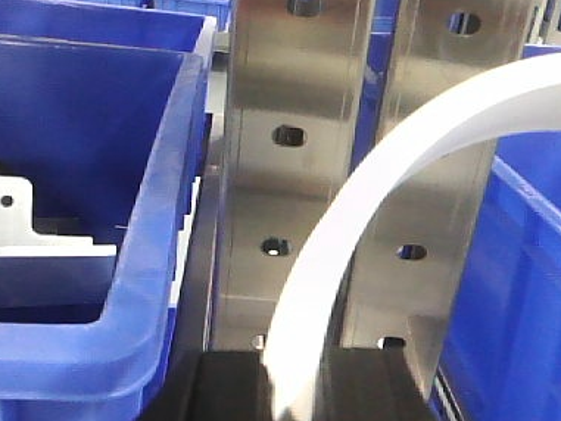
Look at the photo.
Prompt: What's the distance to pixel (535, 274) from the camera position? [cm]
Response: ~36.4 cm

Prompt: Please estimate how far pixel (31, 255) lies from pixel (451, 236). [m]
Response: ~0.185 m

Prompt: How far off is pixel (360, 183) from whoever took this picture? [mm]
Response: ~126 mm

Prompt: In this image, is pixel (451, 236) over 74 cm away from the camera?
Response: no

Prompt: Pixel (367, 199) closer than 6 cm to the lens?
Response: no

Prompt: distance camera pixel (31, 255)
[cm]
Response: ~22.4 cm

